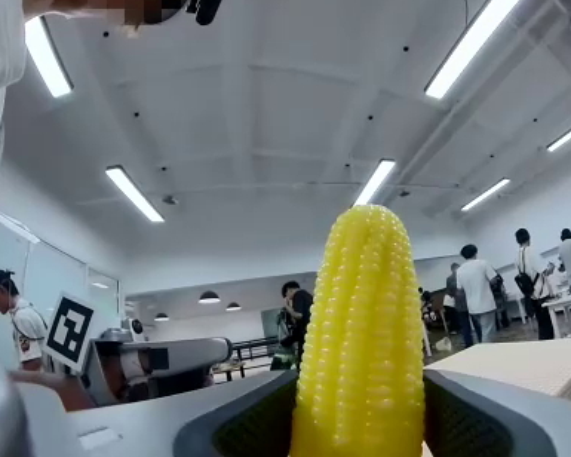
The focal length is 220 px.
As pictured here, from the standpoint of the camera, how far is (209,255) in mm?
4194

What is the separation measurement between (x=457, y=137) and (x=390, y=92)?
1.425m

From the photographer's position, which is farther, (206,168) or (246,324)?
(246,324)

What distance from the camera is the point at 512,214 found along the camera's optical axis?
3358 millimetres

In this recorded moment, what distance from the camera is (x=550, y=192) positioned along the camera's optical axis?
239.8cm

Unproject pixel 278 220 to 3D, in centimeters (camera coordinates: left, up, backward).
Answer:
(14.7, 15.8, -449.8)

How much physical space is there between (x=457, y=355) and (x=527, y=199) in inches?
187.63

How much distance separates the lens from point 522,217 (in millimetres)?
3097

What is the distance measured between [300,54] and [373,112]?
120.7cm

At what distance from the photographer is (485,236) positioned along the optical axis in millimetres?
4143

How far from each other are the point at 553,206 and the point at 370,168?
3.896 meters

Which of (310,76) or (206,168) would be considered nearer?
(310,76)

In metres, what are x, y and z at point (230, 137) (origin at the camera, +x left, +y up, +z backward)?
(0.795, 1.258, -3.188)

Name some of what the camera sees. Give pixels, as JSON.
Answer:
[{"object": "yellow corn cob", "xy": [362, 379]}]

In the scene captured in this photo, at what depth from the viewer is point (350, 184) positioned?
3.074 m

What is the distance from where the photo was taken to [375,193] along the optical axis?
14.135 ft

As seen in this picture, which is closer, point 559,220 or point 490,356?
point 490,356

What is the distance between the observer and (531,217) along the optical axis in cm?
286.9
